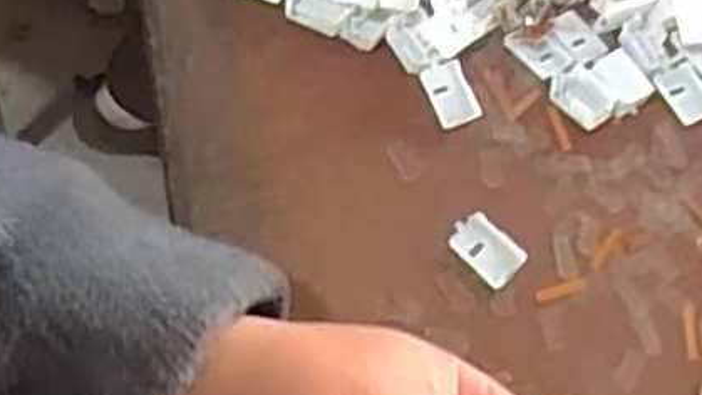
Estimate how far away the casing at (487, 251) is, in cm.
42.0
